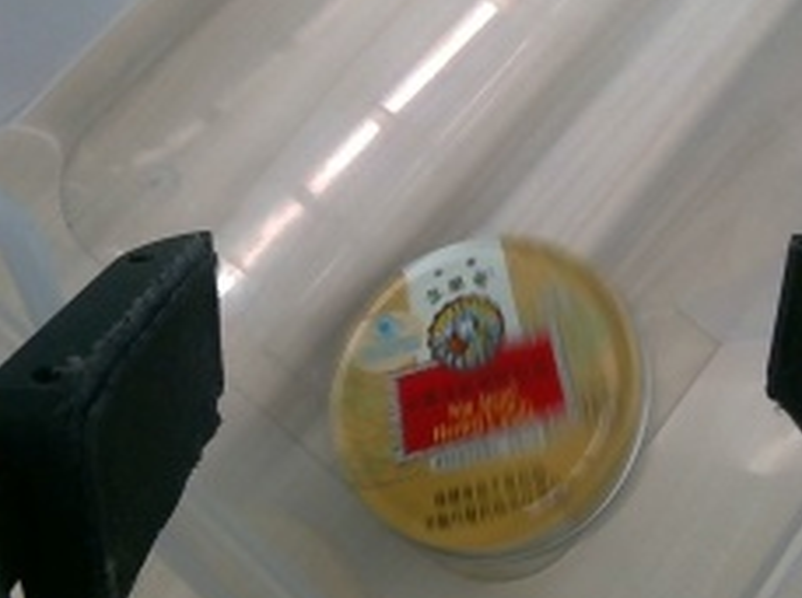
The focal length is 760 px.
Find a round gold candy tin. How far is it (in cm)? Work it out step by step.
Pixel: (488, 386)
Edges: (379, 514), (606, 287)
Span in pixels = √((606 - 379)² + (514 - 287)²) = 321 px
Real span ≈ 7.7 cm
Depth = focal length × real span / span in pixels = 760 × 7.7 / 321 = 18.2 cm
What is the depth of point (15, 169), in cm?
21.3
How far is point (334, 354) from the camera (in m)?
0.203
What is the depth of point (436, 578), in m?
0.191
